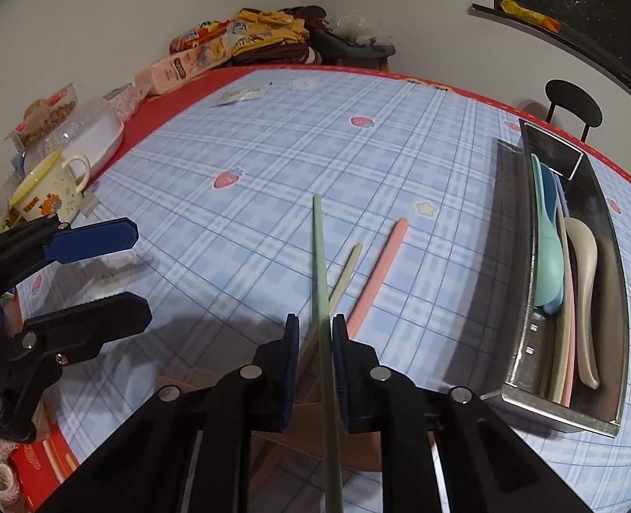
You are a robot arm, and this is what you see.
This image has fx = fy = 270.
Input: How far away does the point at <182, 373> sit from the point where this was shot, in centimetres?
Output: 13.1 centimetres
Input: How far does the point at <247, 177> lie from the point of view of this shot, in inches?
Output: 8.9 inches
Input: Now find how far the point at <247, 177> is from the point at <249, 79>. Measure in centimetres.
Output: 34.0 centimetres
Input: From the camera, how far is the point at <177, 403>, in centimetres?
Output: 6.2 centimetres
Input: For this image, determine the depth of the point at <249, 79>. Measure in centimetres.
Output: 42.5 centimetres
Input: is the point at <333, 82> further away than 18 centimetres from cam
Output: Yes
